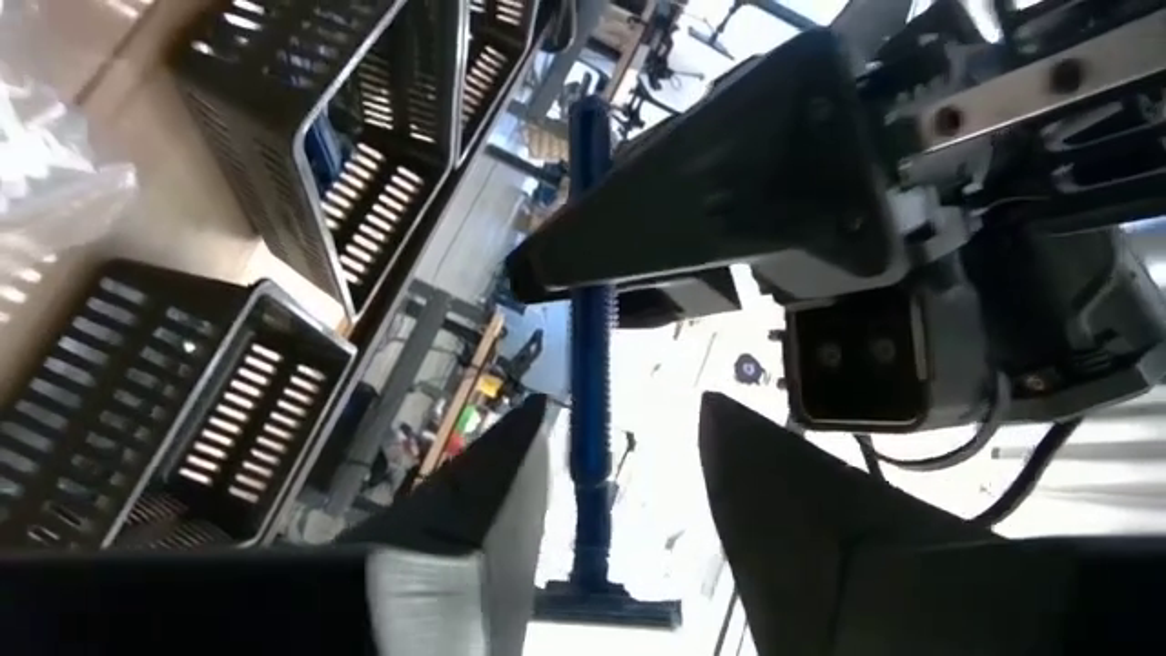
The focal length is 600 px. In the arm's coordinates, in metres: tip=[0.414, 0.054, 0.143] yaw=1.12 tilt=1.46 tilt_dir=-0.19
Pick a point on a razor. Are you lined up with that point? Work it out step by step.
Razor: pixel (593, 347)
Where the gripper would land, going straight down: left of the picture
Error right in the picture ≈ 0.009 m
Error up in the picture ≈ -0.014 m
Picture right, in the arm's axes = (cos(yaw), sin(yaw)) = (cos(1.12), sin(1.12)) = (0.436, 0.900)
Picture up, in the arm's axes = (-sin(yaw), cos(yaw)) = (-0.900, 0.436)
Move = error right * picture right + error up * picture up = 0.009 * (0.436, 0.900) + (-0.014) * (-0.900, 0.436) = (0.017, 0.002) m
Target = tip + move = (0.414, 0.054) + (0.017, 0.002) = (0.431, 0.056) m
Distance to move = sqrt(0.017^2 + 0.002^2) = 0.017 m
Lined up (within 0.02 m)? 0.017 < 0.02, so yes
